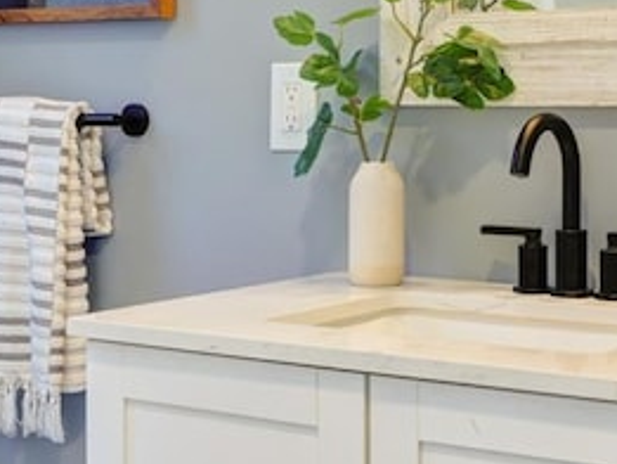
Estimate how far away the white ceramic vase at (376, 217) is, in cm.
181.4
